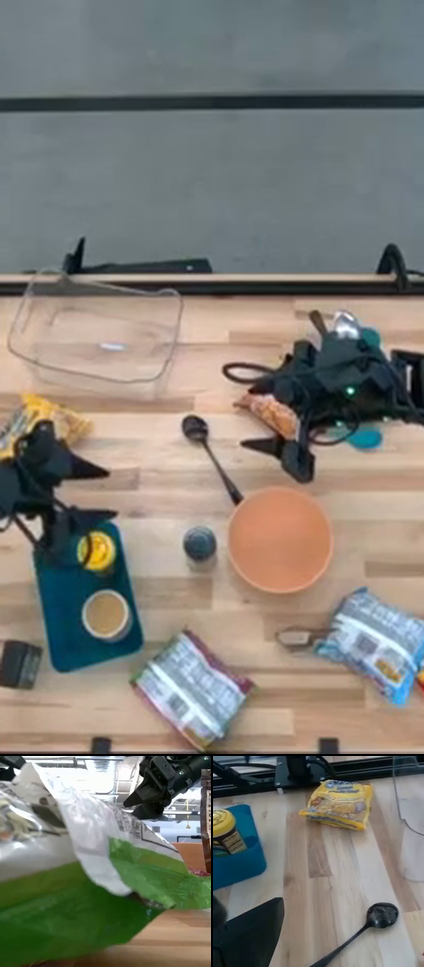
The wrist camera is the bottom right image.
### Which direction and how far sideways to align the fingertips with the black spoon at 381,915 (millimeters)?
right: 53 millimeters

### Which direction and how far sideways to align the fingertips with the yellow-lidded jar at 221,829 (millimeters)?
left: 166 millimeters

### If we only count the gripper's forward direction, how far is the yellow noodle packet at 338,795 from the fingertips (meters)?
0.356 meters

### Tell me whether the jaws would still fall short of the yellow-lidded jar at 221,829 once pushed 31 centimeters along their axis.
no

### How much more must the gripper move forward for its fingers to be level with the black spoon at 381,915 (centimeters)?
15.9 centimeters

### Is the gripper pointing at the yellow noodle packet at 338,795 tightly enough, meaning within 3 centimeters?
no

